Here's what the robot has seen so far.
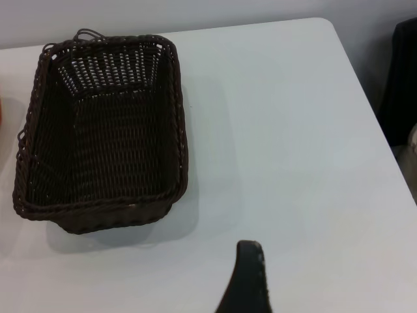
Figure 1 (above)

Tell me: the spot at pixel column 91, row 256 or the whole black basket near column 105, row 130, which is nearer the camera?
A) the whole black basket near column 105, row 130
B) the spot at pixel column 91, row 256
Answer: B
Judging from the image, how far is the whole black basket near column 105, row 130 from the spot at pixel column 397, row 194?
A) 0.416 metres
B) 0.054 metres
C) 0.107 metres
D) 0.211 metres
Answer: A
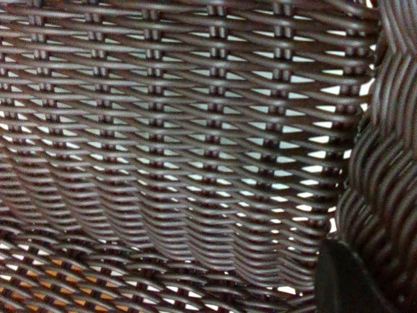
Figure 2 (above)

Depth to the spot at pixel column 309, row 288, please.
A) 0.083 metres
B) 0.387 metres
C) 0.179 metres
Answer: C
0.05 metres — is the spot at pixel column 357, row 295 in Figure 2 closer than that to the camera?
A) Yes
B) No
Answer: B
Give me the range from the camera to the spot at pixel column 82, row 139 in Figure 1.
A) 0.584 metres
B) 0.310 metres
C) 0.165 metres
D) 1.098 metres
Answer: A
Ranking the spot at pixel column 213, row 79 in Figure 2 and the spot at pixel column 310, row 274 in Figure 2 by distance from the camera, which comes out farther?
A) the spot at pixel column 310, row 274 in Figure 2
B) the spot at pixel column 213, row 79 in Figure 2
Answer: A
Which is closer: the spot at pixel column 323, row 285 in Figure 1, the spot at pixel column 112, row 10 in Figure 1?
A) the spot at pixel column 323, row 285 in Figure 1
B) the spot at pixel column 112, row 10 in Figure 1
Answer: A
